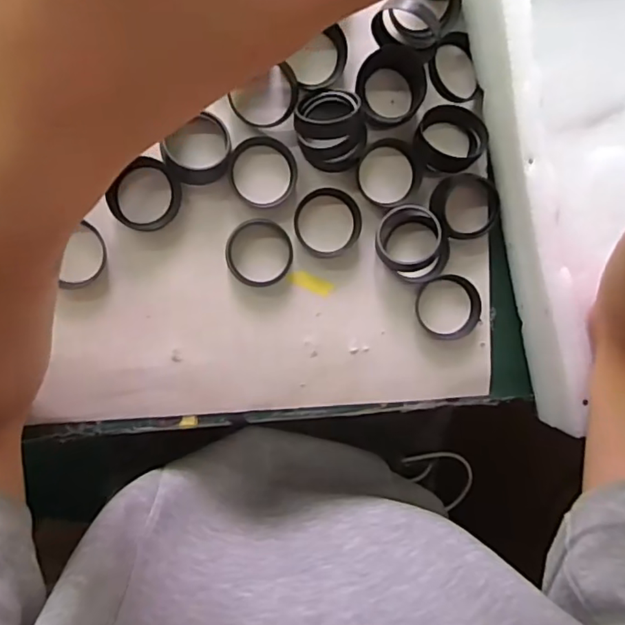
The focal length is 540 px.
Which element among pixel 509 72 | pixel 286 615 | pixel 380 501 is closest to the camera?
pixel 509 72

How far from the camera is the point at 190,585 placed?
348mm

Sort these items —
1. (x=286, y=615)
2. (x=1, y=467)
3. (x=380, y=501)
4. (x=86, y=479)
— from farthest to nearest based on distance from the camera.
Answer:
(x=86, y=479) → (x=380, y=501) → (x=286, y=615) → (x=1, y=467)

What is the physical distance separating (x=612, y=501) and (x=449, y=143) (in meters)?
0.239

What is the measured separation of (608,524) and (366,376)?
16.2cm

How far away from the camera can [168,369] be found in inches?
14.01

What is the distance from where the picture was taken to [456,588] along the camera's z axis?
32.6cm

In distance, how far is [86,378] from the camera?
35.0 centimetres

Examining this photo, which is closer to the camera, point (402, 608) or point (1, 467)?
point (1, 467)

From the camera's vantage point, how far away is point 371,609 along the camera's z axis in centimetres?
34.6

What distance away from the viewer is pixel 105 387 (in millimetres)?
352

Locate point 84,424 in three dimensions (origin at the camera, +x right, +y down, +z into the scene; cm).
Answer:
(-14.9, 7.3, 35.5)

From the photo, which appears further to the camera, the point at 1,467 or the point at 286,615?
the point at 286,615

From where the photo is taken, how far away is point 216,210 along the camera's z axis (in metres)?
0.351

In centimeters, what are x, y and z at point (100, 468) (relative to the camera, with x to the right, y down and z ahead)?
(-23.0, 16.9, 58.9)

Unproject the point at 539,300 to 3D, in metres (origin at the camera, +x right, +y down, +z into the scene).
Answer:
(0.145, -0.008, 0.349)

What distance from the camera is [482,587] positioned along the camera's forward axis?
313mm

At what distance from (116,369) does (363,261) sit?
6.97 inches

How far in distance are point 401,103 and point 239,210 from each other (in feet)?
0.428

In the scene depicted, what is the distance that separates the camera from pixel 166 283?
13.83 inches

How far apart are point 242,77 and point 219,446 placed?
345mm

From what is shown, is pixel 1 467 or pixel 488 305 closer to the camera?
pixel 1 467

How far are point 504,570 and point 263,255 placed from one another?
236mm
